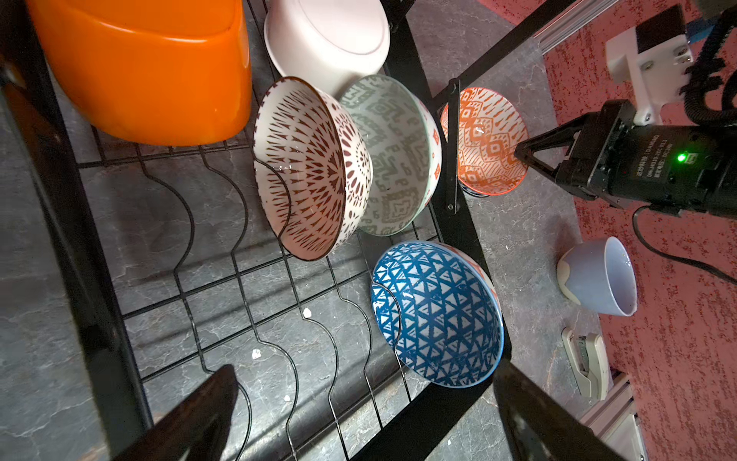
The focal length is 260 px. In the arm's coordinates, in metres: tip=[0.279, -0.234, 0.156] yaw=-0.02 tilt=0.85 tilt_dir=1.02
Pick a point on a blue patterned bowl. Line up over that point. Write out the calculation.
Blue patterned bowl: pixel (435, 315)
Where the gripper would land: (275, 332)
Error right in the picture ≈ 0.129 m
Error up in the picture ≈ 0.011 m
Picture right, in the arm's axes = (cos(yaw), sin(yaw)) = (cos(-0.02), sin(-0.02)) = (1.000, -0.020)
Picture up, in the arm's axes = (-sin(yaw), cos(yaw)) = (0.020, 1.000)
Move = error right · picture right + error up · picture up = 0.129 · (1.000, -0.020) + 0.011 · (0.020, 1.000) = (0.129, 0.008) m
Target = tip + move = (0.279, -0.234) + (0.129, 0.008) = (0.408, -0.226) m
Length of the move = √(0.129² + 0.008²) = 0.129 m
Lined up already (within 0.02 m)? 0.129 ≥ 0.02, so no
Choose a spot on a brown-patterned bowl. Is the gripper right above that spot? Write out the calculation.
Brown-patterned bowl: pixel (306, 168)
Where the gripper would land: (275, 332)
Error right in the picture ≈ 0.009 m
Error up in the picture ≈ 0.128 m
Picture right, in the arm's axes = (cos(yaw), sin(yaw)) = (cos(-0.02), sin(-0.02)) = (1.000, -0.020)
Picture up, in the arm's axes = (-sin(yaw), cos(yaw)) = (0.020, 1.000)
Move = error right · picture right + error up · picture up = 0.009 · (1.000, -0.020) + 0.128 · (0.020, 1.000) = (0.012, 0.128) m
Target = tip + move = (0.279, -0.234) + (0.012, 0.128) = (0.291, -0.106) m
Length of the move = √(0.012² + 0.128²) = 0.129 m
Lined up (within 0.02 m)? 0.129 ≥ 0.02, so no
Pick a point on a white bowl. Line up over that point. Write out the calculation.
White bowl: pixel (326, 40)
Where the gripper would land: (275, 332)
Error right in the picture ≈ 0.004 m
Error up in the picture ≈ 0.205 m
Picture right, in the arm's axes = (cos(yaw), sin(yaw)) = (cos(-0.02), sin(-0.02)) = (1.000, -0.020)
Picture up, in the arm's axes = (-sin(yaw), cos(yaw)) = (0.020, 1.000)
Move = error right · picture right + error up · picture up = 0.004 · (1.000, -0.020) + 0.205 · (0.020, 1.000) = (0.008, 0.205) m
Target = tip + move = (0.279, -0.234) + (0.008, 0.205) = (0.287, -0.029) m
Length of the move = √(0.008² + 0.205²) = 0.205 m
Lined up already (within 0.02 m)? 0.205 ≥ 0.02, so no
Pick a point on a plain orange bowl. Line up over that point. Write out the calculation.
Plain orange bowl: pixel (151, 71)
Where the gripper would land: (275, 332)
Error right in the picture ≈ -0.090 m
Error up in the picture ≈ 0.129 m
Picture right, in the arm's axes = (cos(yaw), sin(yaw)) = (cos(-0.02), sin(-0.02)) = (1.000, -0.020)
Picture up, in the arm's axes = (-sin(yaw), cos(yaw)) = (0.020, 1.000)
Move = error right · picture right + error up · picture up = -0.090 · (1.000, -0.020) + 0.129 · (0.020, 1.000) = (-0.087, 0.131) m
Target = tip + move = (0.279, -0.234) + (-0.087, 0.131) = (0.192, -0.103) m
Length of the move = √((-0.087)² + 0.131²) = 0.157 m
Lined up already (within 0.02 m)? 0.157 ≥ 0.02, so no
